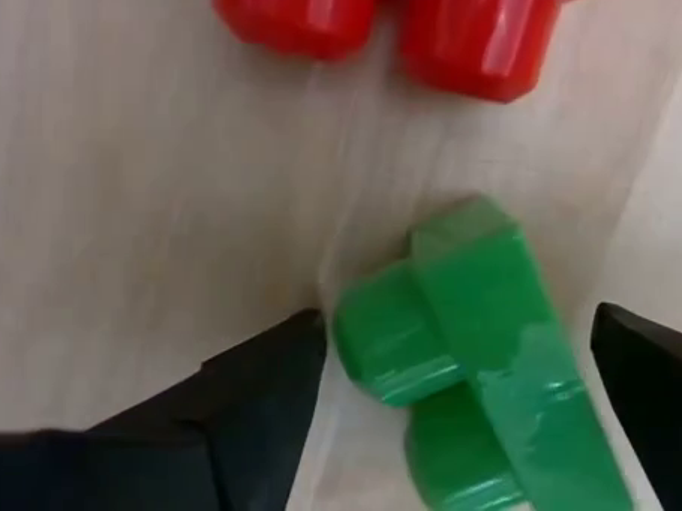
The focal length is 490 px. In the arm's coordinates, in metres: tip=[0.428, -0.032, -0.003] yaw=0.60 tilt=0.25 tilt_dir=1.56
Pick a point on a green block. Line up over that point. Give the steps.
Green block: at (507, 406)
Where the gripper would land: (459, 327)
Gap right in the picture: about 0.002 m
Gap up in the picture: about -0.005 m
Picture right, in the arm's axes = (cos(yaw), sin(yaw)) = (cos(0.60), sin(0.60)) = (0.825, 0.565)
Picture up, in the arm's axes = (-sin(yaw), cos(yaw)) = (-0.565, 0.825)
Move = gap right * picture right + gap up * picture up = 0.002 * (0.825, 0.565) + (-0.005) * (-0.565, 0.825) = (0.004, -0.003) m
Target = tip + move = (0.428, -0.032) + (0.004, -0.003) = (0.432, -0.035) m
Distance to move = sqrt(0.004^2 + (-0.003)^2) = 0.005 m
Lined up before moving (within 0.02 m)? 0.005 < 0.02, so yes
